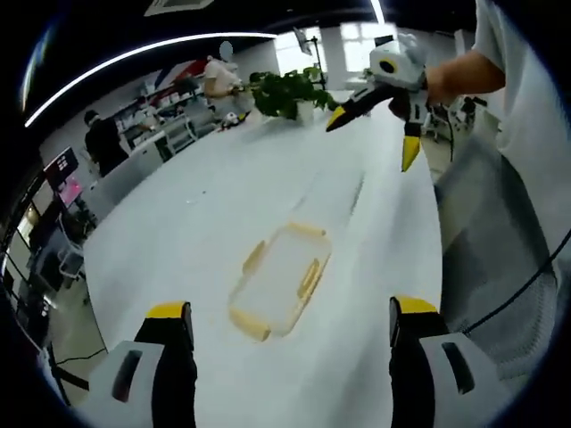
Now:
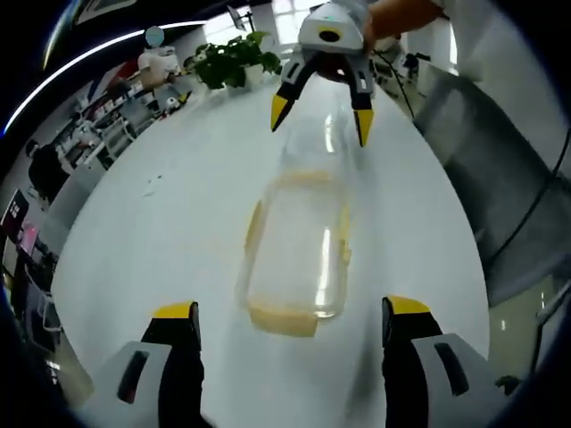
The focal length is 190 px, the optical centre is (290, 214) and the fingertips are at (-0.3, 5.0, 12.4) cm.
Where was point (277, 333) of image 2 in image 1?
[247, 335]
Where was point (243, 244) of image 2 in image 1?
[241, 268]
